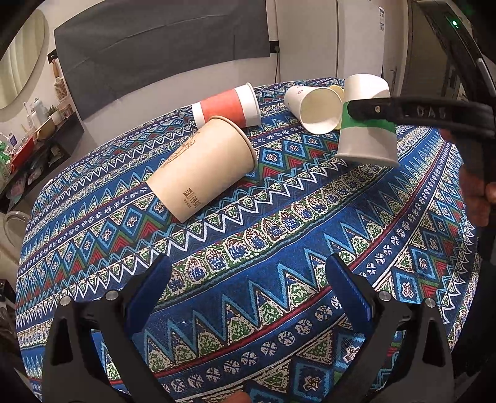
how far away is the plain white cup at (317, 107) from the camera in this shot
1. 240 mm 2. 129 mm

1. 240 mm

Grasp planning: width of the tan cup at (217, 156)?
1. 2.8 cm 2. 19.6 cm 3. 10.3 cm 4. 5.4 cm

4. 5.4 cm

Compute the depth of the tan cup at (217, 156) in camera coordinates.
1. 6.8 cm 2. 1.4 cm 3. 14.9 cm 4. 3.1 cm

3. 14.9 cm

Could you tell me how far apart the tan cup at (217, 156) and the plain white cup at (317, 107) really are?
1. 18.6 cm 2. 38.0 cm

1. 18.6 cm

